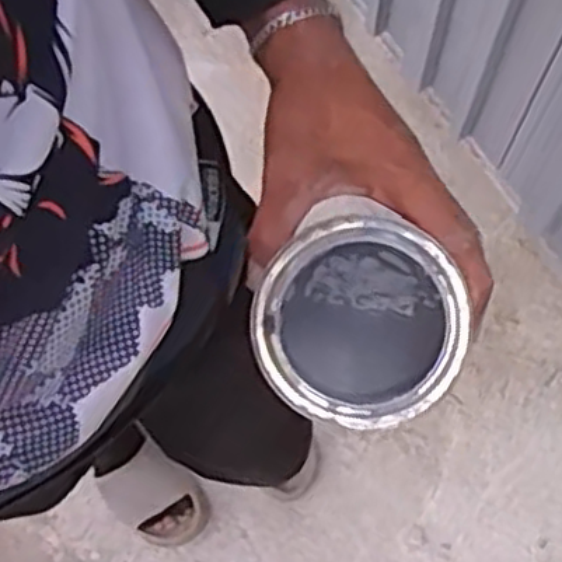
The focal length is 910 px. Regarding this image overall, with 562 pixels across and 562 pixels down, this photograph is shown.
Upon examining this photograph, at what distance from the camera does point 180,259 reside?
21.65 inches

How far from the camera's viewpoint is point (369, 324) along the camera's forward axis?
1.825 ft

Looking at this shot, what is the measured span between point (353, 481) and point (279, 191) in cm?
98.8

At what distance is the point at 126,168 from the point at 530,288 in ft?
3.647

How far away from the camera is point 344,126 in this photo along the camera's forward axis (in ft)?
1.545

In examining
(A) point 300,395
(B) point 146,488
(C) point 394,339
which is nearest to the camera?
(A) point 300,395

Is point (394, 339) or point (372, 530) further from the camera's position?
point (372, 530)

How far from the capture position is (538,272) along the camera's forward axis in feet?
4.821

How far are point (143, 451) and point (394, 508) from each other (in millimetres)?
385

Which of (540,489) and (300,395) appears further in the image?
(540,489)

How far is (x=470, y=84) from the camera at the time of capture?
1305 mm

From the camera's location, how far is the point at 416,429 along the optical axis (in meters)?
1.408

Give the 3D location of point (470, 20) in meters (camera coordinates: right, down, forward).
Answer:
(0.262, -0.360, 1.262)

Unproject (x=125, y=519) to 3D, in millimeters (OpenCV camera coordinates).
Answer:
(-226, 350, 1351)

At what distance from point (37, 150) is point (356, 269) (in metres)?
0.261

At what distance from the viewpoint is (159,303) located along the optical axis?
54.9 centimetres

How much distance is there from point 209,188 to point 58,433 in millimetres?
175

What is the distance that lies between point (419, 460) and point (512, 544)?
0.611 feet

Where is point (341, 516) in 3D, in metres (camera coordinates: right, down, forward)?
(0.092, 0.359, 1.378)

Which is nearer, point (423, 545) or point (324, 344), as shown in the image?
point (324, 344)

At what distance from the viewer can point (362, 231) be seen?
441 millimetres

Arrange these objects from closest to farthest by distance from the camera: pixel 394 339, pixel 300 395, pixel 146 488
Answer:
pixel 300 395 → pixel 394 339 → pixel 146 488

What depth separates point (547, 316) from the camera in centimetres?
145.3
